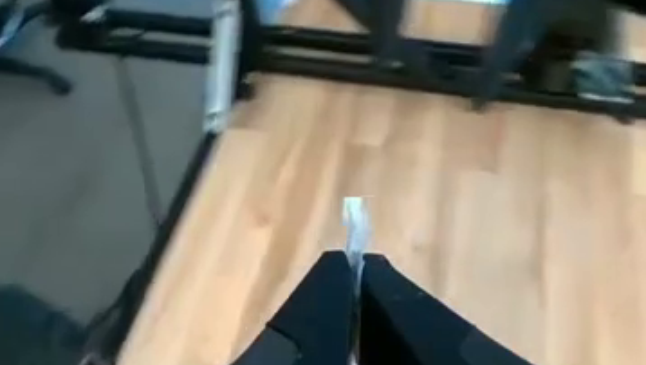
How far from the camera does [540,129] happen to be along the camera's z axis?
2.149ft

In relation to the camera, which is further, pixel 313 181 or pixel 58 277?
pixel 58 277

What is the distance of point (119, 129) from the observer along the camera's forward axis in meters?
1.698

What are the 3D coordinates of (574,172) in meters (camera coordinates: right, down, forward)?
(0.262, -0.010, 0.618)

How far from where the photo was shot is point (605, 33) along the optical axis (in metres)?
0.689

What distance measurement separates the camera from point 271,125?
0.676m

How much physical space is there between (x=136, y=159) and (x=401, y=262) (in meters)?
1.232

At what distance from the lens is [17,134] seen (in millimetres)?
1705

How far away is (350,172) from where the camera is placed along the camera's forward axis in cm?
63.0

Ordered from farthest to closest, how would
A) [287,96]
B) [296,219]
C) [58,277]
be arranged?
[58,277]
[287,96]
[296,219]

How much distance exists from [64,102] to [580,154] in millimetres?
1597

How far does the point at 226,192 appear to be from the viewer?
619 millimetres

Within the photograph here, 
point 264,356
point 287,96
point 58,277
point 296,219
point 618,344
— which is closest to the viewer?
point 264,356

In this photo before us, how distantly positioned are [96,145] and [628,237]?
4.800 feet

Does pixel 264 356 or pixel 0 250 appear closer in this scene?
pixel 264 356

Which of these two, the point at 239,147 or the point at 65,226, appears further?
the point at 65,226

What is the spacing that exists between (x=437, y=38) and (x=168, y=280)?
450 mm

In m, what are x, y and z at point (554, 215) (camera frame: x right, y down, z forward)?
(0.228, 0.033, 0.586)

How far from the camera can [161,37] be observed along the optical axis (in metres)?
0.775

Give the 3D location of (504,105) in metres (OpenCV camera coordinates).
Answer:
(0.208, -0.088, 0.680)

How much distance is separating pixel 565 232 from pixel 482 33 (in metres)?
0.301

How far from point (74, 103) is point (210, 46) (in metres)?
1.210

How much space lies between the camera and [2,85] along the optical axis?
183.2cm
